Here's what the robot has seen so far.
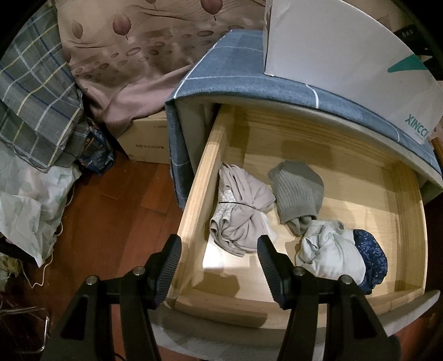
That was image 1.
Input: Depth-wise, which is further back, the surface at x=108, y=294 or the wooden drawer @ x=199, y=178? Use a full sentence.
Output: Between the surface at x=108, y=294 and the wooden drawer @ x=199, y=178, the object deeper in the scene is the wooden drawer @ x=199, y=178.
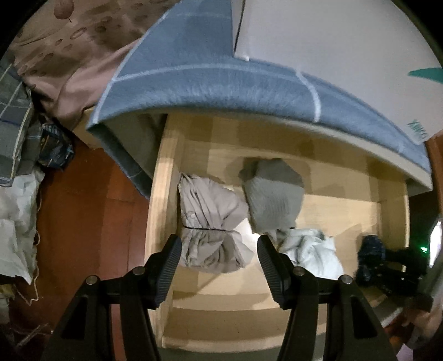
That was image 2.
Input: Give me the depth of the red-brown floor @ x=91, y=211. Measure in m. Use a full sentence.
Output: The camera is separated from the red-brown floor @ x=91, y=211 by 0.483 m.
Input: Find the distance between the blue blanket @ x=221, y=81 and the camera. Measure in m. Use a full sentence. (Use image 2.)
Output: The camera sees the blue blanket @ x=221, y=81 at a depth of 0.075 m.
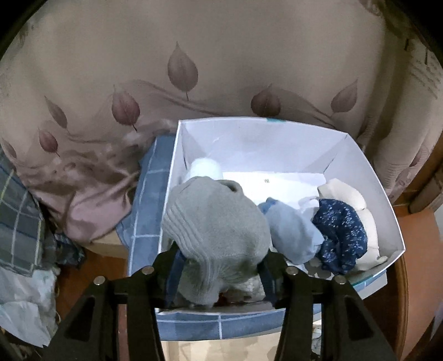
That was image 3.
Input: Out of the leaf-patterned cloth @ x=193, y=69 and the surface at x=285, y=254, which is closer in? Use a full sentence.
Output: Of the two, the leaf-patterned cloth @ x=193, y=69 and the surface at x=285, y=254, the one nearest the camera is the surface at x=285, y=254.
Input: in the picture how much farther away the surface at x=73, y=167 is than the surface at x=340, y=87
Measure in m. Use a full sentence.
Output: The camera's distance to the surface at x=73, y=167 is greater than its distance to the surface at x=340, y=87 by 0.174 m.
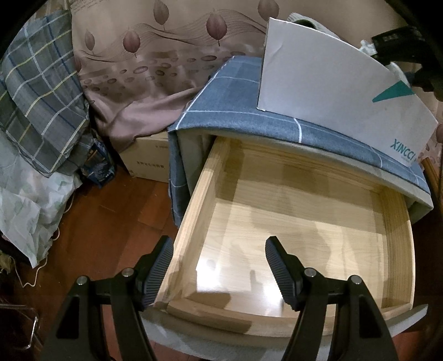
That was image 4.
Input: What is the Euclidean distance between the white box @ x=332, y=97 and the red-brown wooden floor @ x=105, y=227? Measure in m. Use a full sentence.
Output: The straight-line distance between the white box @ x=332, y=97 and the red-brown wooden floor @ x=105, y=227 is 0.773 m.
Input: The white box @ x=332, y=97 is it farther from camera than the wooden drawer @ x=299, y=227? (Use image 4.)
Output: no
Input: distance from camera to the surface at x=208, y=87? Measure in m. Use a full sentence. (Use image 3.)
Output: The distance between the lens and the surface at x=208, y=87 is 0.248 m.
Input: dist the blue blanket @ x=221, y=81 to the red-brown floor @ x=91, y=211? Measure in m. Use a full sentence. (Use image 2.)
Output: The segment joining the blue blanket @ x=221, y=81 and the red-brown floor @ x=91, y=211 has a length of 0.627 m.
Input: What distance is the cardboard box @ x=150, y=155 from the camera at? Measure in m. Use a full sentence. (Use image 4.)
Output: In camera coordinates, the cardboard box @ x=150, y=155 has a depth of 0.548 m.
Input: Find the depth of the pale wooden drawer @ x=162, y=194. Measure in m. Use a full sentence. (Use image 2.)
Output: The estimated depth of the pale wooden drawer @ x=162, y=194 from the camera is 0.131 m.
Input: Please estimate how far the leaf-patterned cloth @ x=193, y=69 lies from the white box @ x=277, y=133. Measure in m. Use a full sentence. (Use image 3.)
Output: The distance from the leaf-patterned cloth @ x=193, y=69 to the white box @ x=277, y=133 is 0.166 m.
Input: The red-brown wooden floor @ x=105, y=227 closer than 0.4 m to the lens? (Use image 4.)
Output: no
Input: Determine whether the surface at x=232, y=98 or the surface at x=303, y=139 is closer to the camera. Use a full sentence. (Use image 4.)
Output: Between the surface at x=232, y=98 and the surface at x=303, y=139, the lens is nearest to the surface at x=303, y=139.
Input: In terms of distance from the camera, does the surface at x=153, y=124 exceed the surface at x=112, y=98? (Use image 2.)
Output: yes
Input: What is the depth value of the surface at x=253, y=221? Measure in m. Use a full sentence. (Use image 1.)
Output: The surface at x=253, y=221 has a depth from the camera of 0.182 m.
